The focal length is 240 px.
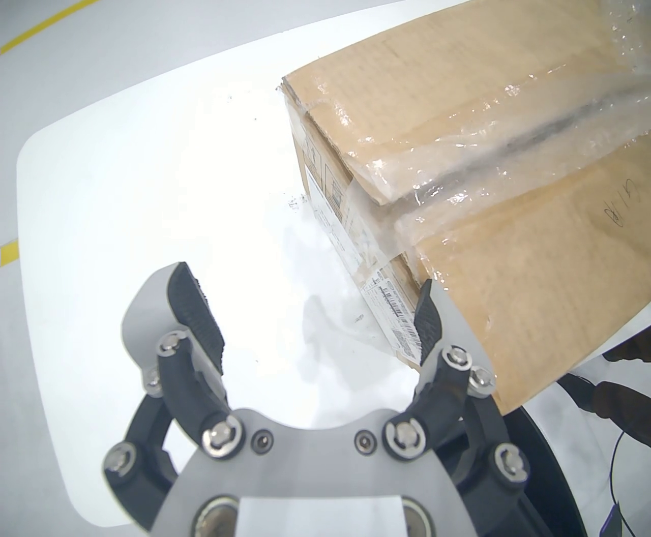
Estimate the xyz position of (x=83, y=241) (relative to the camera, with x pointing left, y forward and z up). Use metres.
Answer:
(0.322, 0.317, 0.039)

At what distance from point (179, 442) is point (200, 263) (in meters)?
0.22

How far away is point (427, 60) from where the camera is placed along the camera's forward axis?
0.15 metres

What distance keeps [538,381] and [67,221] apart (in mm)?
531

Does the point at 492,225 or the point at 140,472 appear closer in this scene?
the point at 140,472

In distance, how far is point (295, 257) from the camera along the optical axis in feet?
1.01

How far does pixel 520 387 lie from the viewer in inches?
4.87

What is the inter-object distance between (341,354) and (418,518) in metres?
0.24

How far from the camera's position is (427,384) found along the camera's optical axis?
0.241ft

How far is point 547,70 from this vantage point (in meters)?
0.15

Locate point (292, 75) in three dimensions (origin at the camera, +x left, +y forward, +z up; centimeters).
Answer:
(1.6, 15.8, 13.1)

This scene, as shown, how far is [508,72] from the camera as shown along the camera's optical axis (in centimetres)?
14.9

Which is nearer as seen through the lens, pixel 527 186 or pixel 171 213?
pixel 527 186

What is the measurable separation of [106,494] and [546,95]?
58.4cm

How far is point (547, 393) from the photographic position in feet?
1.75

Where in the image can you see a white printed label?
(390, 304)

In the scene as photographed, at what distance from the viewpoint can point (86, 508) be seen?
0.867ft

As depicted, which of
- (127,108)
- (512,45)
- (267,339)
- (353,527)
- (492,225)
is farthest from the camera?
(127,108)
